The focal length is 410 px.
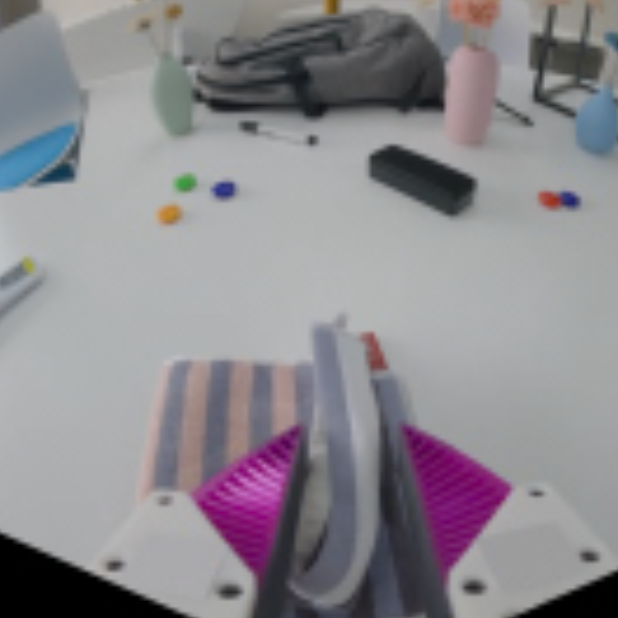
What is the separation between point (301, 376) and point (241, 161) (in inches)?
15.26

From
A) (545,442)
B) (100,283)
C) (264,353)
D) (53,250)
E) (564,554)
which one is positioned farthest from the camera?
(53,250)

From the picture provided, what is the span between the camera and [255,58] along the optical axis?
0.62 metres

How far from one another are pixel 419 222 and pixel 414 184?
4.9cm

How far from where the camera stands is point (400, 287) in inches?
14.43

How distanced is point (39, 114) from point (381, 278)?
3.767 ft

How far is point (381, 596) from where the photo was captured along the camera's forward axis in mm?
181

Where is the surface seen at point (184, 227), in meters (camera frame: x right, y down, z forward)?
(-0.144, -0.091, 0.451)

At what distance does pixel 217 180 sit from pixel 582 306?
46.2 cm

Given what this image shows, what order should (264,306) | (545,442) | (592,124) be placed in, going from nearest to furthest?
(545,442) → (264,306) → (592,124)

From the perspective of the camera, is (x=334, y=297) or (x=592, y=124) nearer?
(x=334, y=297)

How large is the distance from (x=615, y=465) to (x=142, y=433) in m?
0.36

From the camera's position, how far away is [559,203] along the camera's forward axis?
442mm

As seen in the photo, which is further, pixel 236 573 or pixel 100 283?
pixel 100 283

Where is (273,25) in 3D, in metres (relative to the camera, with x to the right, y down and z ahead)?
(-0.284, -1.857, 2.242)

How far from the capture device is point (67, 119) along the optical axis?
950mm

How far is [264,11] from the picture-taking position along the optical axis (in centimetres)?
216.6

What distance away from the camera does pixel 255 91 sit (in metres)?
0.64

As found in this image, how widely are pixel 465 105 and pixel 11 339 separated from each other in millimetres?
656

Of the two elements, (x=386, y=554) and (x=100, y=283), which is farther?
(x=100, y=283)

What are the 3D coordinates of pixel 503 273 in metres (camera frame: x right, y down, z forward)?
(0.190, -0.032, 0.370)

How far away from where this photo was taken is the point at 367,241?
41.4 cm

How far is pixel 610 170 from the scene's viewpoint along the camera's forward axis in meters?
0.52
